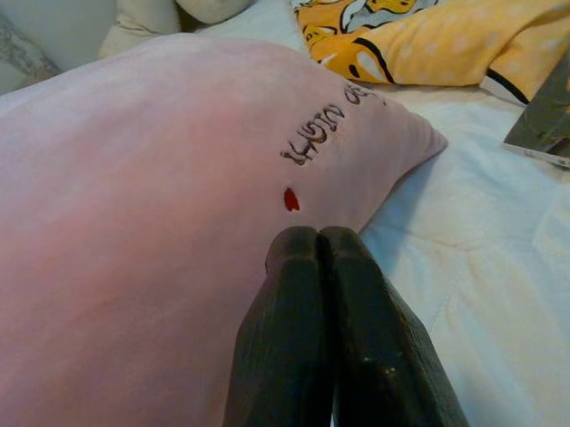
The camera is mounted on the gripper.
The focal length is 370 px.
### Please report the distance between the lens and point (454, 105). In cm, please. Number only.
32.2

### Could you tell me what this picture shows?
It shows a soft pink cushion with embroidered lettering and a small red heart, along with yellow cartoon-print fabric, white bedding and a dark gripper.

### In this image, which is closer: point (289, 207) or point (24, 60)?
point (289, 207)

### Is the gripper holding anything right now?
No, it isn't holding anything

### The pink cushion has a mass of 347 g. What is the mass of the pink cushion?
The pink cushion has a mass of 347 g.

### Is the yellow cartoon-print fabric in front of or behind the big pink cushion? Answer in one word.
Behind

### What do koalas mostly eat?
Eucalyptus leaves

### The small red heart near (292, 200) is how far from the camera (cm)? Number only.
18.3

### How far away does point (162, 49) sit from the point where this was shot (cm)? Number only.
23.9

